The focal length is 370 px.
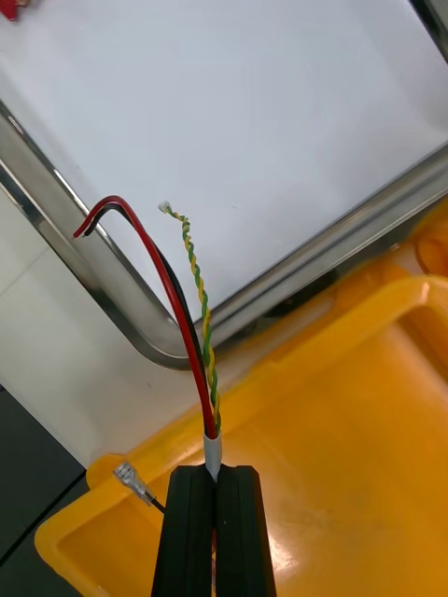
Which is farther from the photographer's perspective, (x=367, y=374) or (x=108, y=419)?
(x=108, y=419)

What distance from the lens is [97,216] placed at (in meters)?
0.236

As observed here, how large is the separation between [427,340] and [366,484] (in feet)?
0.398

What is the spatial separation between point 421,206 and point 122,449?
0.889ft

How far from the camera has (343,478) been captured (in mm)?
275

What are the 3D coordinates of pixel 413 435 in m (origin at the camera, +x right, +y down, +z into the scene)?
(0.140, 0.097, 0.259)

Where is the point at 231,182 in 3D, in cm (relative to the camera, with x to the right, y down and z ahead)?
(0.9, -7.0, 22.4)

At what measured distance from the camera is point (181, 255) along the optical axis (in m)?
0.240

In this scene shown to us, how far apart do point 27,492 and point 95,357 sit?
15.7cm

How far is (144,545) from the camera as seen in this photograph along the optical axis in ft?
0.982

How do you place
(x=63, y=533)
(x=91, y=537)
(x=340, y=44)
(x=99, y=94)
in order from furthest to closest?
(x=91, y=537) > (x=63, y=533) > (x=99, y=94) > (x=340, y=44)

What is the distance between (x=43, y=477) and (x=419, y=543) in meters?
0.312

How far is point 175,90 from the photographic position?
0.698ft

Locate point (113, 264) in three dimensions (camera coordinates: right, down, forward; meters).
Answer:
(-0.067, -0.022, 0.241)

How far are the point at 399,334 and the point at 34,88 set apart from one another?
276mm

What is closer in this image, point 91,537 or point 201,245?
point 201,245

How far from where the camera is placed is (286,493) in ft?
0.936

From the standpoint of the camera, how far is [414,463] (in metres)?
0.265

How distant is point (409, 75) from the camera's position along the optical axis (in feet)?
0.644

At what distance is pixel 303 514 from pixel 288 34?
12.95 inches

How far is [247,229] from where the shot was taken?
0.754 feet

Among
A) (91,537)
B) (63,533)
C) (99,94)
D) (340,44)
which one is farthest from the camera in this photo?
(91,537)

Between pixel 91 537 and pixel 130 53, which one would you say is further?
pixel 91 537
